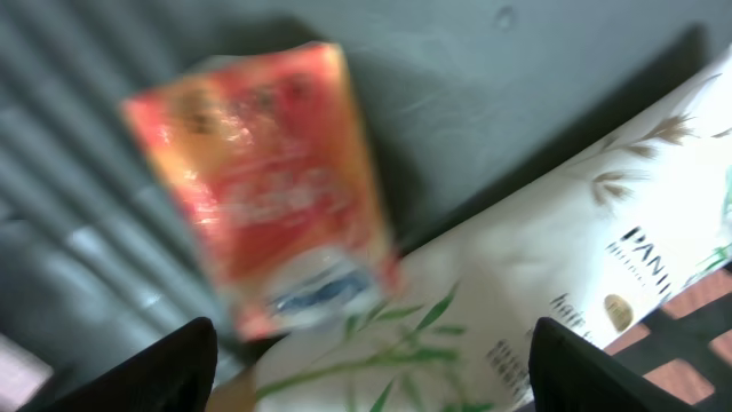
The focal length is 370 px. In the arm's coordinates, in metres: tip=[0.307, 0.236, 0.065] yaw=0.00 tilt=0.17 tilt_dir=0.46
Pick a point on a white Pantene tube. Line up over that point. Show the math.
White Pantene tube: at (606, 236)
Going straight down, the gripper lands at: (354, 295)
Gap right in the image ≈ 0.070 m
Gap up in the image ≈ 0.021 m
Image right, in the arm's axes = (cos(yaw), sin(yaw)) = (cos(0.00), sin(0.00)) = (1.000, 0.000)
Image up, in the arm's axes = (-sin(yaw), cos(yaw)) = (0.000, 1.000)
Move = gap right * image right + gap up * image up = 0.070 * (1.000, 0.000) + 0.021 * (0.000, 1.000) = (0.070, 0.021) m
Target = tip + move = (0.307, 0.236) + (0.070, 0.021) = (0.377, 0.257) m
Length of the move = sqrt(0.070^2 + 0.021^2) = 0.073 m
Lined up before the move (within 0.02 m)? 0.073 >= 0.02, so no
